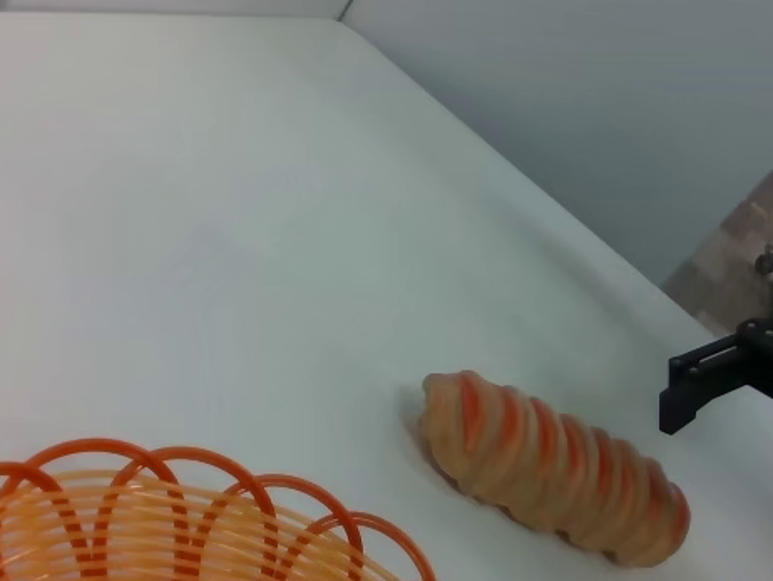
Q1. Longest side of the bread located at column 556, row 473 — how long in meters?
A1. 0.129 m

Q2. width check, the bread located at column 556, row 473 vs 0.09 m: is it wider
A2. no

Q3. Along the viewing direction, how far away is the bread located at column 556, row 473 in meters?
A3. 0.415 m

